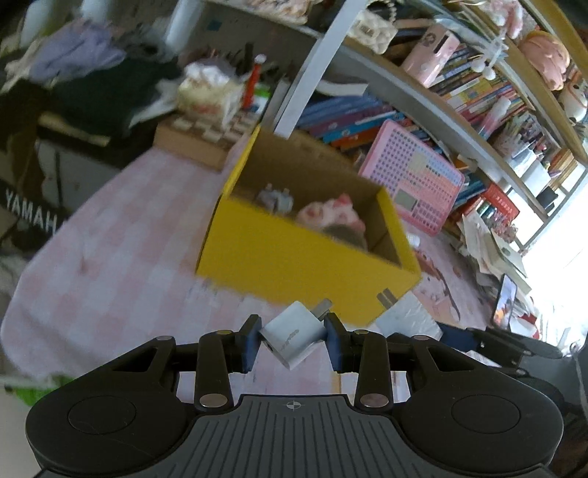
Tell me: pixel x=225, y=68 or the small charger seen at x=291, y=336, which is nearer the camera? the small charger seen at x=291, y=336
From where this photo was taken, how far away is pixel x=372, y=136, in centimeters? 68.9 cm
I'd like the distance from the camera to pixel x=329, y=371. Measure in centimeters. 29.7 cm
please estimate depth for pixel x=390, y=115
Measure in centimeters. 64.7 cm
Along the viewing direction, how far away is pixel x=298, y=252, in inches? 10.7 in
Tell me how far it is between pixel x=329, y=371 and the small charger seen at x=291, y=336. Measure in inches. 7.8 in
